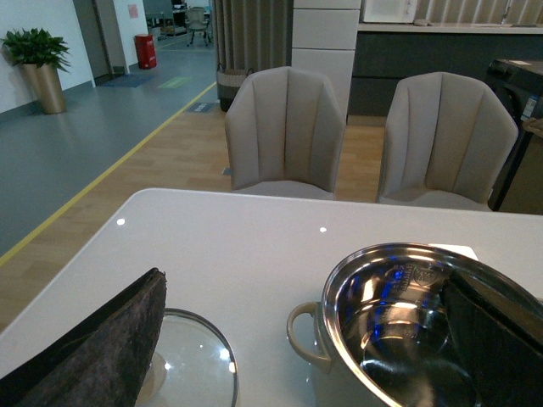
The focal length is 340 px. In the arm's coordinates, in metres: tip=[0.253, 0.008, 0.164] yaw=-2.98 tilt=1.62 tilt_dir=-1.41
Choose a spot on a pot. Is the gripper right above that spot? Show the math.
Pot: pixel (339, 280)
Going straight down, the gripper lands: below the image
Gap right in the image ≈ 0.075 m
Gap up in the image ≈ 0.231 m
Image right, in the arm's axes = (cos(yaw), sin(yaw)) = (cos(-2.98), sin(-2.98)) = (-0.987, -0.161)
Image up, in the arm's axes = (-sin(yaw), cos(yaw)) = (0.161, -0.987)
Move = gap right × image right + gap up × image up = 0.075 × (-0.987, -0.161) + 0.231 × (0.161, -0.987) = (-0.037, -0.240) m
Target = tip + move = (0.253, 0.008) + (-0.037, -0.240) = (0.216, -0.232) m
Length of the move = √((-0.037)² + (-0.240)²) = 0.243 m
Lined up (within 0.02 m)? 0.243 ≥ 0.02, so no
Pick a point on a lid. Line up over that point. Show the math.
Lid: pixel (199, 355)
Going straight down, the gripper lands: below the image
Gap right in the image ≈ -0.099 m
Gap up in the image ≈ 0.238 m
Image right, in the arm's axes = (cos(yaw), sin(yaw)) = (cos(-2.98), sin(-2.98)) = (-0.987, -0.161)
Image up, in the arm's axes = (-sin(yaw), cos(yaw)) = (0.161, -0.987)
Move = gap right × image right + gap up × image up = -0.099 × (-0.987, -0.161) + 0.238 × (0.161, -0.987) = (0.136, -0.219) m
Target = tip + move = (0.253, 0.008) + (0.136, -0.219) = (0.389, -0.211) m
Length of the move = √(0.136² + (-0.219)²) = 0.258 m
Lined up before the move (within 0.02 m)? 0.258 ≥ 0.02, so no
